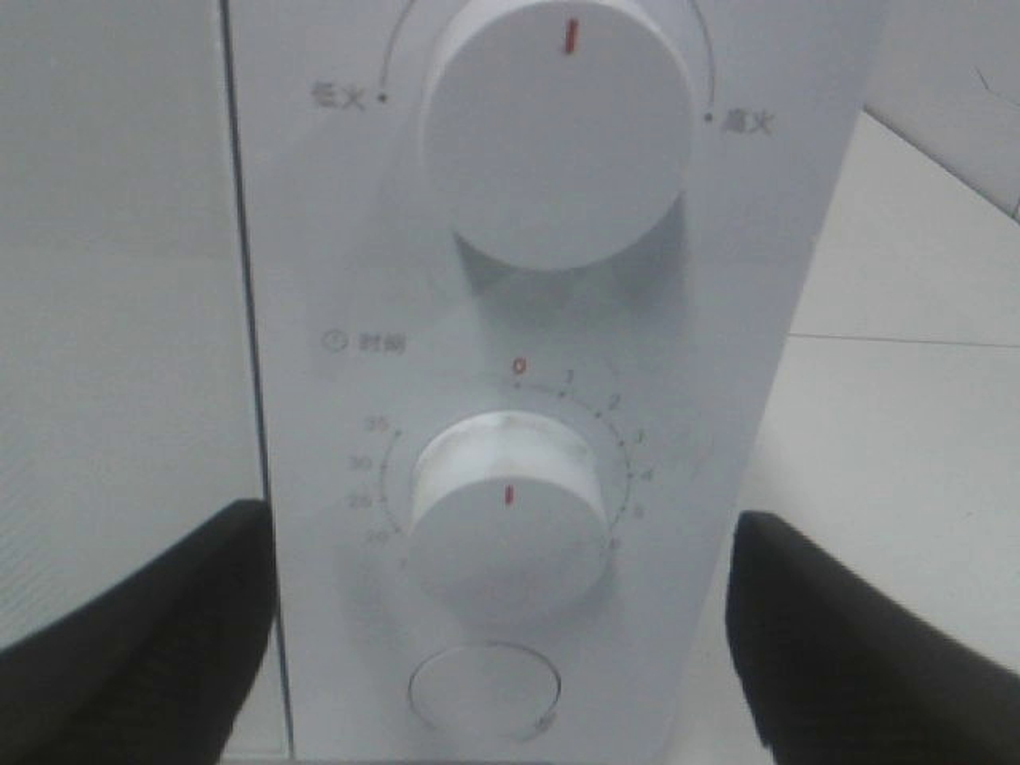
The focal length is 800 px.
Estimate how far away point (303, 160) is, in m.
0.111
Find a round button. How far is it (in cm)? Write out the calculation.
Location: (482, 689)
Edge pixels: (408, 689), (558, 693)
Apparent size = sqrt((558 - 408)^2 + (693 - 689)^2) = 150 px
Real size: about 3.2 cm
Distance = focal length * real size / apparent size = 800 * 3.2 / 150 = 17.1 cm
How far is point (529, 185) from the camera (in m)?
0.100
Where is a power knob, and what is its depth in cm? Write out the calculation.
Location: (558, 128)
Edge pixels: (424, 135), (687, 135)
Apparent size = 687 - 424 = 263 px
Real size: about 3.2 cm
Distance = focal length * real size / apparent size = 800 * 3.2 / 263 = 9.7 cm
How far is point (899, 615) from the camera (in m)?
0.091
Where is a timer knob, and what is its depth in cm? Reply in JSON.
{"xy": [507, 534], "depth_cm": 13.2}
